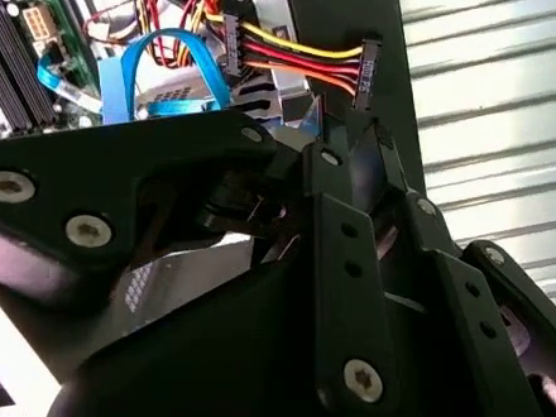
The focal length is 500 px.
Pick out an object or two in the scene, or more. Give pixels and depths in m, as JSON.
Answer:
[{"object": "black power connector", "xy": [364, 77], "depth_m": 0.161}]

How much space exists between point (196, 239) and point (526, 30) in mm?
314

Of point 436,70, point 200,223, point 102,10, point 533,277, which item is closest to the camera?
point 200,223

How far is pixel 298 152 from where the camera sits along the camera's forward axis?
4.93 inches

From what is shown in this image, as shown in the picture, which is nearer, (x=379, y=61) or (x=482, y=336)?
(x=482, y=336)

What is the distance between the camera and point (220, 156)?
10.3cm

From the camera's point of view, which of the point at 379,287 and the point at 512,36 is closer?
the point at 379,287

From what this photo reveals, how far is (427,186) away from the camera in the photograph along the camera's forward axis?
1.302 ft

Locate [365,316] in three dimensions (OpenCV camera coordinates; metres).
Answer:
(0.013, 0.016, 0.076)

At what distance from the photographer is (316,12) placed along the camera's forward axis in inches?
6.46

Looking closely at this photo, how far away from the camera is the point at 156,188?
93mm

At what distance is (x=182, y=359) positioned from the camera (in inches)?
2.63

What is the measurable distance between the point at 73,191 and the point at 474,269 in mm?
76

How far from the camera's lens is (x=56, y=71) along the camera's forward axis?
326 millimetres

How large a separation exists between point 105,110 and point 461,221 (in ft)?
1.098

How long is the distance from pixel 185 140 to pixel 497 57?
0.307m

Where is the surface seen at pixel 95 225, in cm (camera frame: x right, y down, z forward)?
(-2.6, 0.2, 7.4)

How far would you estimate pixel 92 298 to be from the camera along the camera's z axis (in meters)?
0.072
